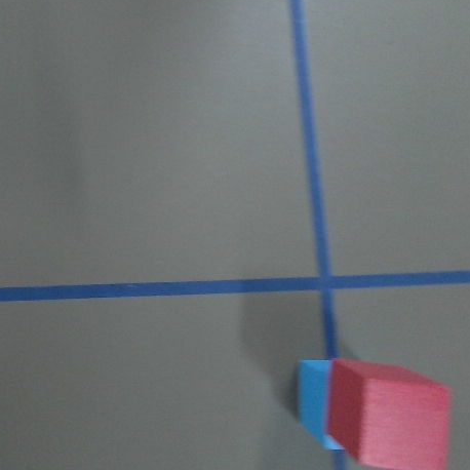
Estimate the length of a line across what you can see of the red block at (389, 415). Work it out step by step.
Physical span ≈ 7.0 cm
Opposite edges: (329, 410), (448, 421)
Span in pixels = √((448 − 329)² + (421 − 410)²) = 120 px
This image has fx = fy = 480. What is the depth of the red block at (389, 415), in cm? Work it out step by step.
Depth = focal length × physical span / span in pixels = 480 × 7.0 / 120 = 28.0 cm
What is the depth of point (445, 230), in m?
0.378
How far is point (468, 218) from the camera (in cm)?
38.0
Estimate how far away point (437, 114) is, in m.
0.382
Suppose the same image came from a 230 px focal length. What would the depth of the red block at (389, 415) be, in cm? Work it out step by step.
Depth = focal length × physical span / span in pixels = 230 × 7.0 / 120 = 13.4 cm
